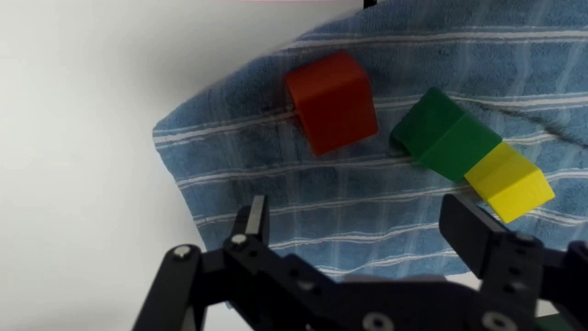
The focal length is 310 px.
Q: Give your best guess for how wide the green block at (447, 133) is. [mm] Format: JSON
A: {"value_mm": 69}
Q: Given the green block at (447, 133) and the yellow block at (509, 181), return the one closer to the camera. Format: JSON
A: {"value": "green block"}
